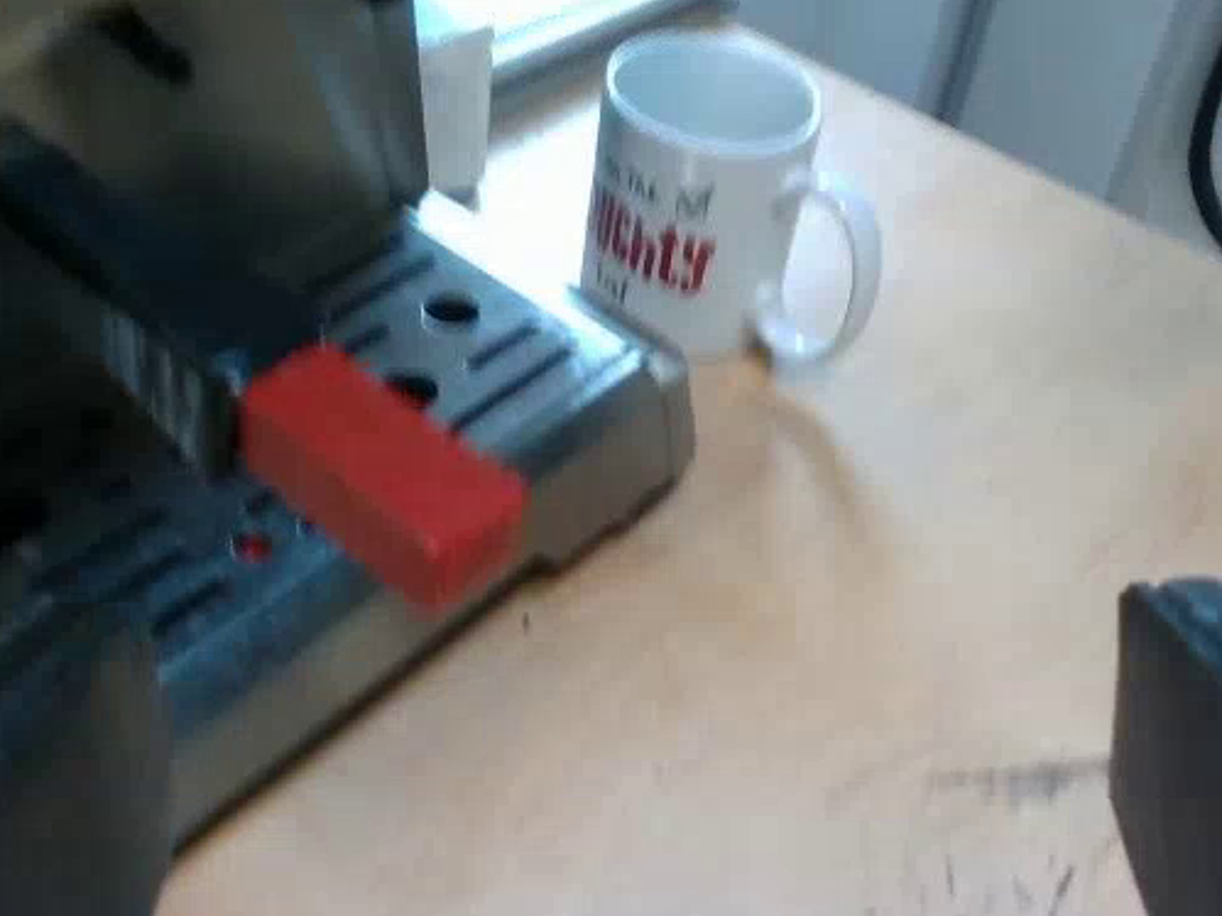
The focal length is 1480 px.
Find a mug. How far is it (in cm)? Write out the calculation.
Location: (711, 118)
Endpoints: (722, 354), (756, 45)
Size in the image = √((756 - 722)² + (354 - 45)²) = 311 px
True size ≈ 11.9 cm
Depth = focal length × true size / size in the image = 1480 × 11.9 / 311 = 56.6 cm
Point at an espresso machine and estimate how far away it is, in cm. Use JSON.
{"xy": [199, 415], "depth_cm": 24.0}
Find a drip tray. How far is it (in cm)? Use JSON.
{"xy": [37, 500], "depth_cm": 40.1}
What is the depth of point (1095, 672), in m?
0.477
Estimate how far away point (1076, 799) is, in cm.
43.8
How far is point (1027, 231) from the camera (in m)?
0.676
